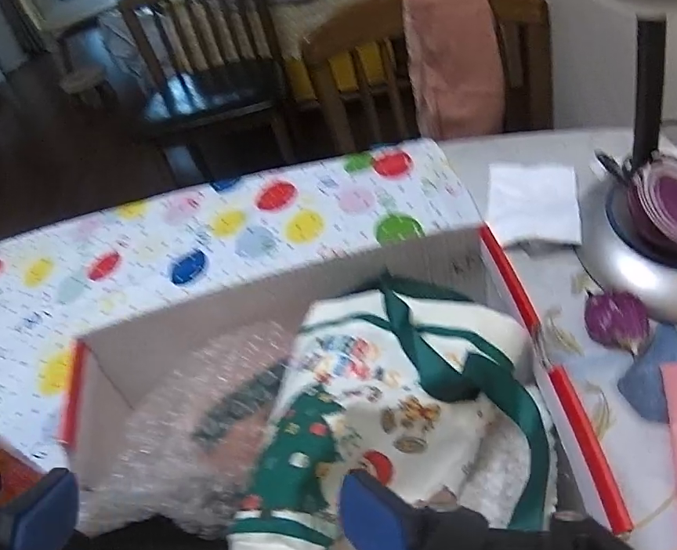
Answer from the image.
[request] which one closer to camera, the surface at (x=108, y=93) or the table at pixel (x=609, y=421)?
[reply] the table at pixel (x=609, y=421)
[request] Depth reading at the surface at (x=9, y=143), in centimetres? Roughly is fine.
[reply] 292 cm
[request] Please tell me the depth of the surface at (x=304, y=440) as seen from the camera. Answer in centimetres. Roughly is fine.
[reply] 23 cm
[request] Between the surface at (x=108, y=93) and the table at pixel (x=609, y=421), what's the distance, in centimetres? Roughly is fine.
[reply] 316 cm
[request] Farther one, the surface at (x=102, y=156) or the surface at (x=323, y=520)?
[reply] the surface at (x=102, y=156)
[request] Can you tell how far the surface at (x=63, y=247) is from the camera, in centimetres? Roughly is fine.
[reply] 63 cm
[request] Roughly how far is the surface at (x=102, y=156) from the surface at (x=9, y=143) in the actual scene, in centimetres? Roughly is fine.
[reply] 96 cm
